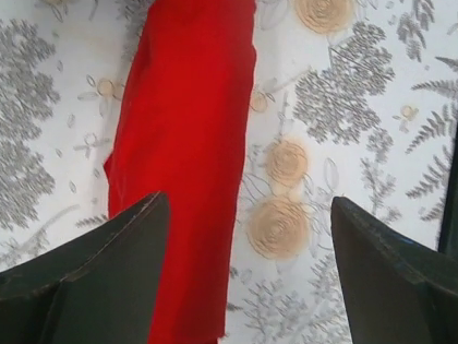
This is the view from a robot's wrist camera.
### How far off are the gripper fingertips from the red fabric seen at (181, 127) in millimetres? Just the number.
61

